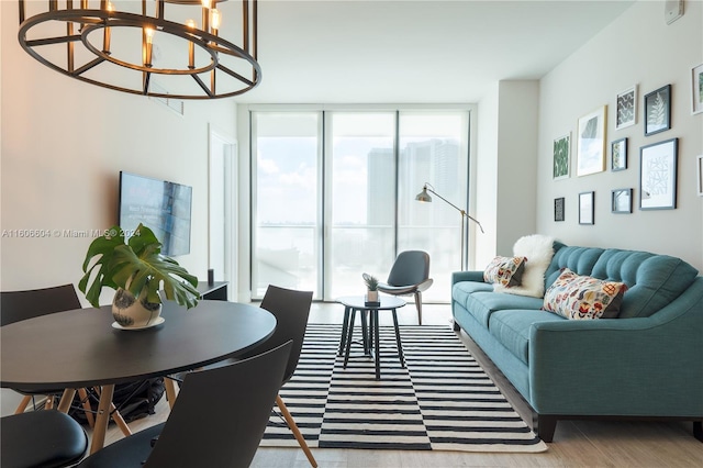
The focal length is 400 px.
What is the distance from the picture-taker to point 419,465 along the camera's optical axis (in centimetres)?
194

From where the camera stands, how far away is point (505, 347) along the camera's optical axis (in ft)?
8.68

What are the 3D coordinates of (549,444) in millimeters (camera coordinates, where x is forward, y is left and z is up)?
(2121, -1046, -1110)

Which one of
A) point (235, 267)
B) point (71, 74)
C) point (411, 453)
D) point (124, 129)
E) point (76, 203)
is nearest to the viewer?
point (71, 74)

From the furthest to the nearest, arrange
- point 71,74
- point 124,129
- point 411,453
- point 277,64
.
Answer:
point 277,64
point 124,129
point 411,453
point 71,74

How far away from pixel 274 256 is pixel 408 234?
76.7 inches

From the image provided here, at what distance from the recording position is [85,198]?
264 centimetres

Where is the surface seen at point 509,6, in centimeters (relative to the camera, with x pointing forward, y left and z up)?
(301, -118, 171)

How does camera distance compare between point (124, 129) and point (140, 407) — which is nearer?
point (140, 407)

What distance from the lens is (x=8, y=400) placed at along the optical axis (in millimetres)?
2146

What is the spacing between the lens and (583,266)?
3.11 m

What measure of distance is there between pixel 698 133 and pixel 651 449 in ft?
5.95

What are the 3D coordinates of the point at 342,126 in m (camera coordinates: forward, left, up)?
(5.69, 0.13, 1.52)

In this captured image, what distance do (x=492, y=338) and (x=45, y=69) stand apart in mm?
3332

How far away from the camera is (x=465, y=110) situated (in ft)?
18.4

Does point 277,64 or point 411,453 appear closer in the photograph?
point 411,453

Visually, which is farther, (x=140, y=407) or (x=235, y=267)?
(x=235, y=267)

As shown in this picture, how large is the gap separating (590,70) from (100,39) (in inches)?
155

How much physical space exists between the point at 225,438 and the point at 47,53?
8.17 feet

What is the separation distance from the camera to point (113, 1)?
2953 millimetres

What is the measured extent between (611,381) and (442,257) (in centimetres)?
362

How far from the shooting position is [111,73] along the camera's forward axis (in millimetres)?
2867

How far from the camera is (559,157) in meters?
4.12
